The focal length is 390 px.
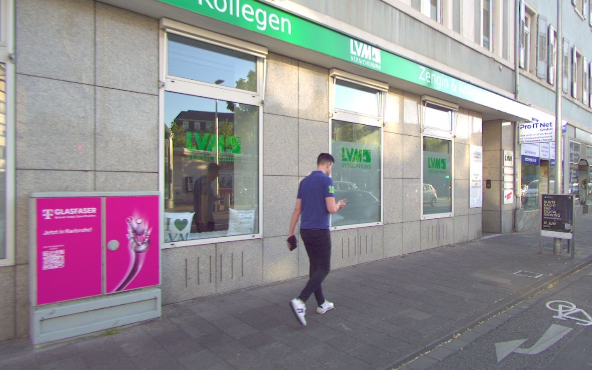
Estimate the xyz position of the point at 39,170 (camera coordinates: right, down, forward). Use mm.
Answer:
(-2472, -138, 3821)

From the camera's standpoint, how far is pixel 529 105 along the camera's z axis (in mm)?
11927

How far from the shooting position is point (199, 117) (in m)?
10.9

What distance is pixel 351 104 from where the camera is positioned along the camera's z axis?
8.30 metres

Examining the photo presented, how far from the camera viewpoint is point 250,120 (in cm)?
578

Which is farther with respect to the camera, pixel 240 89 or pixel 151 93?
pixel 240 89

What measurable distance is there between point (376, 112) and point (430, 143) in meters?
2.89

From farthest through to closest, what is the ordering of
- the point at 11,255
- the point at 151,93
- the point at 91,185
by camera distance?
the point at 151,93 → the point at 91,185 → the point at 11,255

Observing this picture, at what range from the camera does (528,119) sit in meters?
11.8

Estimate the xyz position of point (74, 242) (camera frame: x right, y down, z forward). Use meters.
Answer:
(-2.08, 0.52, 3.72)

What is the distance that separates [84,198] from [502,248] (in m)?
8.13

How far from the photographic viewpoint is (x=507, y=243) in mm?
9039

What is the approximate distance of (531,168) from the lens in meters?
15.6

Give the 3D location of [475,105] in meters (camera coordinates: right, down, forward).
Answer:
(4.57, -1.93, 9.62)

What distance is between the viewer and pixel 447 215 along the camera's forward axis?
884 cm

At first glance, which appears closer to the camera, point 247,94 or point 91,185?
point 91,185

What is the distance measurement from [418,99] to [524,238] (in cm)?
483

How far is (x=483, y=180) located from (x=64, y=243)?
36.1ft

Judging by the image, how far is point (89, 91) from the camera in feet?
13.5

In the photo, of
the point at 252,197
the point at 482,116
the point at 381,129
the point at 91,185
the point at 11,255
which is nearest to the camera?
the point at 11,255

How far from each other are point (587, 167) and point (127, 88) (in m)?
20.5

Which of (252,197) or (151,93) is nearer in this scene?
(151,93)

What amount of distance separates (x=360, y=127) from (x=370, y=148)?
2.43 ft
